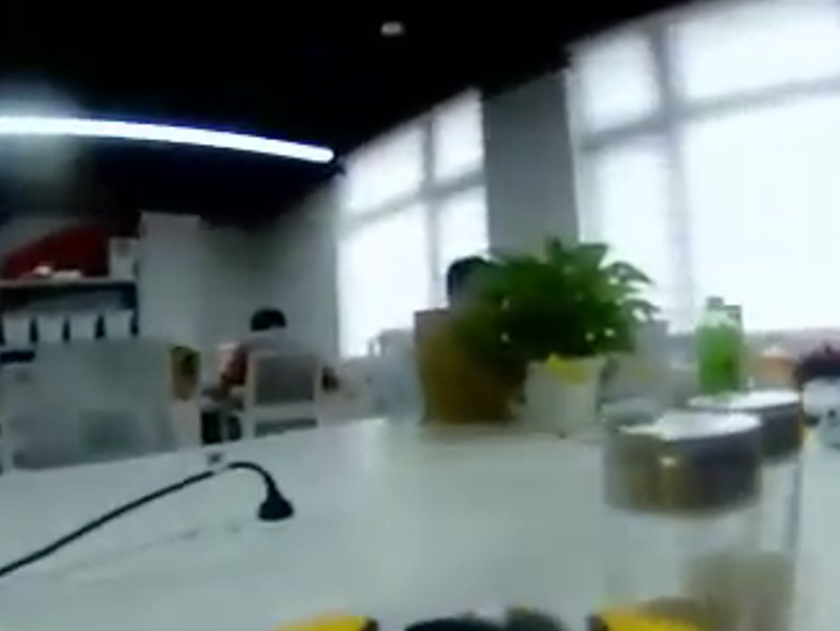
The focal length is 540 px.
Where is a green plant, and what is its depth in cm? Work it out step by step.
Position in the image: (567, 298)
Opposite edges: (458, 323), (647, 281)
Apparent span = √((647 − 458)² + (323 − 281)²) = 194 px
Physical span ≈ 38.4 cm
Depth = focal length × physical span ÷ apparent span = 540 × 38.4 ÷ 194 = 106.9 cm
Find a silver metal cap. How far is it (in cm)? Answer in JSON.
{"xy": [675, 464], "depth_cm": 15.8}
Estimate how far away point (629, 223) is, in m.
2.647
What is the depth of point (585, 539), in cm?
40.4
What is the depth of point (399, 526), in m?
0.466
